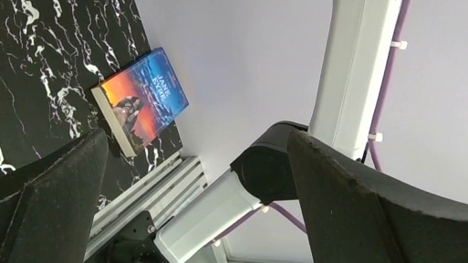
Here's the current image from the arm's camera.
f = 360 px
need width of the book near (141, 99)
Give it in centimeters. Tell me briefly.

The book near (141, 99) is approximately 14.7 centimetres in width.

